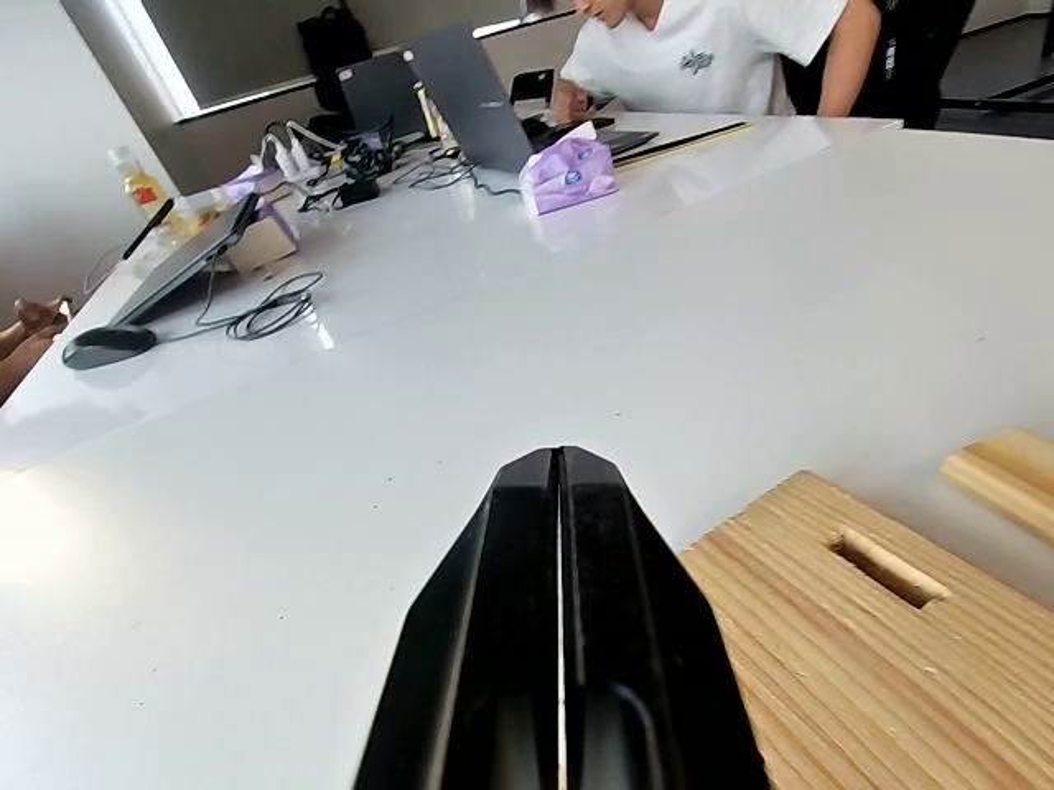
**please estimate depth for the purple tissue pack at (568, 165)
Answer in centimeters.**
65.0 centimeters

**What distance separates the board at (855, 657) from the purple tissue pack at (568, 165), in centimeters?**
64.5 centimeters

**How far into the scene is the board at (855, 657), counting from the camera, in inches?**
6.3 inches

